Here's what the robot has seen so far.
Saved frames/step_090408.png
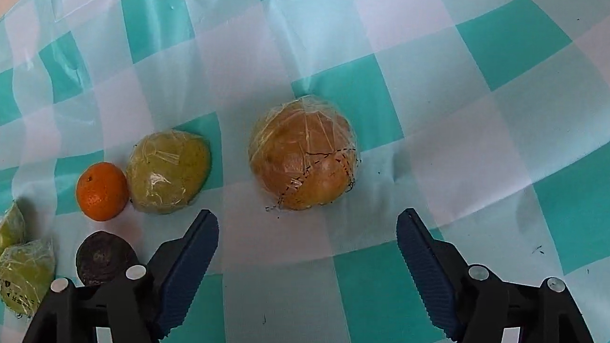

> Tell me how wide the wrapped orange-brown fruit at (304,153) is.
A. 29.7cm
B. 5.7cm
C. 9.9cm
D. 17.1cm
B
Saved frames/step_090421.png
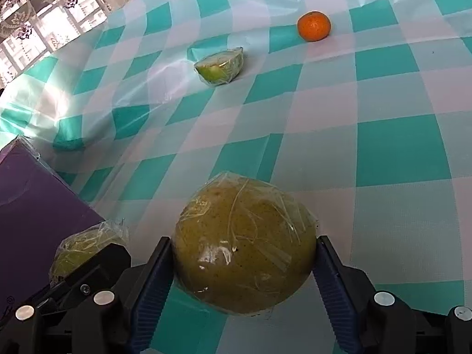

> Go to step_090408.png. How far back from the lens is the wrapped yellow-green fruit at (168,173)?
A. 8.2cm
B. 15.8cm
B
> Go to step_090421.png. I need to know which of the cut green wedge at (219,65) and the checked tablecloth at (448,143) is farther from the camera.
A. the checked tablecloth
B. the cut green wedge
B
